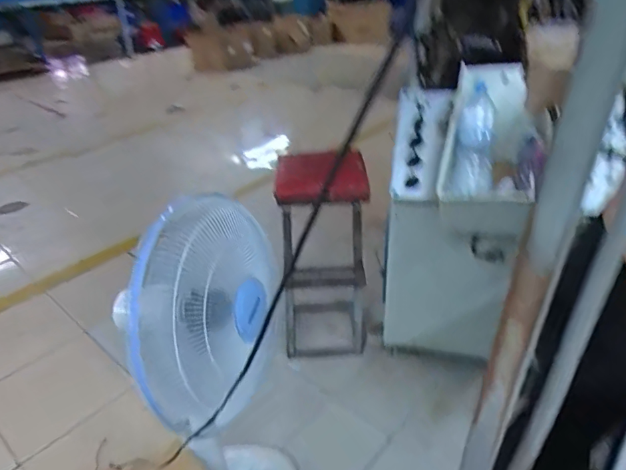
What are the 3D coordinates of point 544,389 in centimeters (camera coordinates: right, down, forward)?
(21.3, 14.2, 42.2)

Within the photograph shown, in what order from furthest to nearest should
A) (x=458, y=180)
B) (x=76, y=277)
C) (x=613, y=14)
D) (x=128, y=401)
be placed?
1. (x=76, y=277)
2. (x=128, y=401)
3. (x=458, y=180)
4. (x=613, y=14)

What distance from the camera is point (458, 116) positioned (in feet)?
3.868

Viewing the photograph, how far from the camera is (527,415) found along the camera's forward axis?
0.442 m

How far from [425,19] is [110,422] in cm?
171.8

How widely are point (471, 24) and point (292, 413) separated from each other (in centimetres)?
137.6

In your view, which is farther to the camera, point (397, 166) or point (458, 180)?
point (397, 166)

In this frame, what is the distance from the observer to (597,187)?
31.5 cm

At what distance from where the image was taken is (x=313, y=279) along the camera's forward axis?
64.24 inches

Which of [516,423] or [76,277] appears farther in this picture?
[76,277]

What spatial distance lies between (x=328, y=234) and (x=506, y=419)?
4.401 feet

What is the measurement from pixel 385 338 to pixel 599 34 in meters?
1.503

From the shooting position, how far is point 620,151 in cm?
30.1

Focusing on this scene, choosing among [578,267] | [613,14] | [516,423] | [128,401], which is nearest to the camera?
[613,14]

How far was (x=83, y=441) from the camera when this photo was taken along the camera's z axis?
149.0cm

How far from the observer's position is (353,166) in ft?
4.817

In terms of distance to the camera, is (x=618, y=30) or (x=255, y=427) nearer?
(x=618, y=30)

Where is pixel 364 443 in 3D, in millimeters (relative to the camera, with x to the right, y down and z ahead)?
(166, 672, 1485)

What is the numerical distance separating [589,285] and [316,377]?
1.478m

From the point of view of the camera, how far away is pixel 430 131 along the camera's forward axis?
4.330 feet

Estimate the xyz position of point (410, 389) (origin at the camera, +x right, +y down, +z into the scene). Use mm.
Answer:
(335, 531, 1587)

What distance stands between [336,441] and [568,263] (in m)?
1.338

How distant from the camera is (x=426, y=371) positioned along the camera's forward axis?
161.0 centimetres
